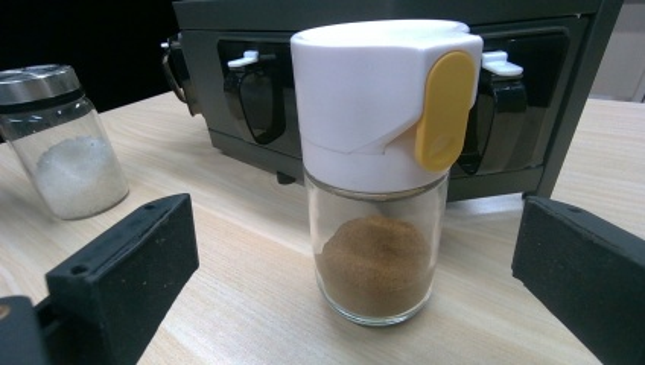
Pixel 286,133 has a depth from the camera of 25.1 cm.
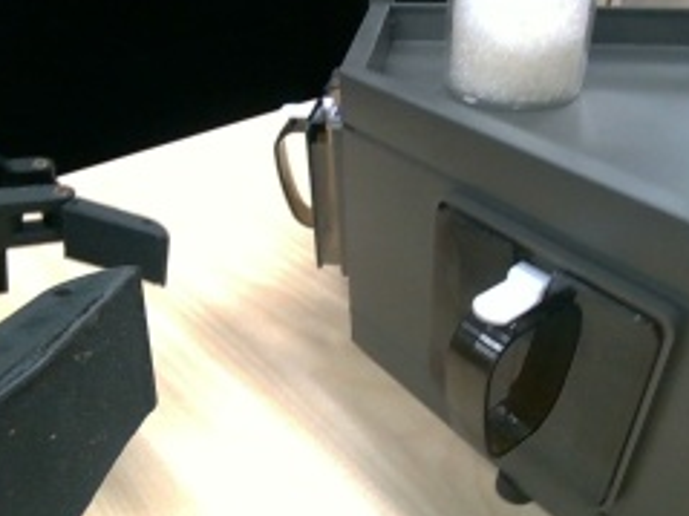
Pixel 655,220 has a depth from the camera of 13.8 cm.
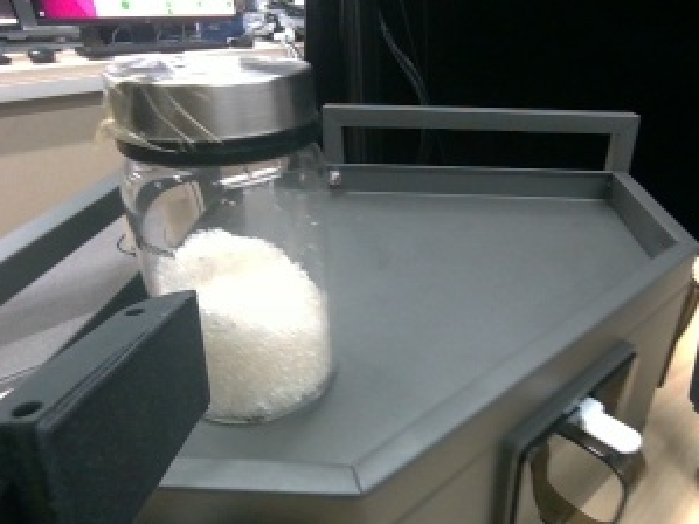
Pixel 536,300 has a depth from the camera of 22.9 cm.
